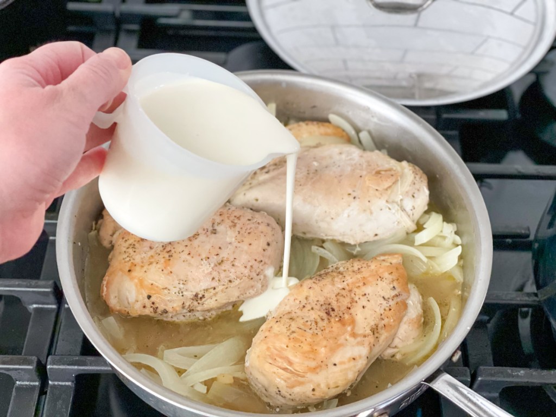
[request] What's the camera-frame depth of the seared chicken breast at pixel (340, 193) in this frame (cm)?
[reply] Looks like 59.1 cm.
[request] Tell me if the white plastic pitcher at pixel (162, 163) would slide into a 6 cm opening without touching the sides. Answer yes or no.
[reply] no
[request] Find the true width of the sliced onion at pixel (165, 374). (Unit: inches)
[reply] Close to 0.5 in.
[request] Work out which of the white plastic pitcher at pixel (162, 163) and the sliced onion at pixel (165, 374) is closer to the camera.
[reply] That's the white plastic pitcher.
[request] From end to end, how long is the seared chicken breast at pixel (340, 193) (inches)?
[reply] Looks like 5.2 in.
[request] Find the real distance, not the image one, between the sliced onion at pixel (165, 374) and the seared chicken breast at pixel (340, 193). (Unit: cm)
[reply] ~17.4 cm
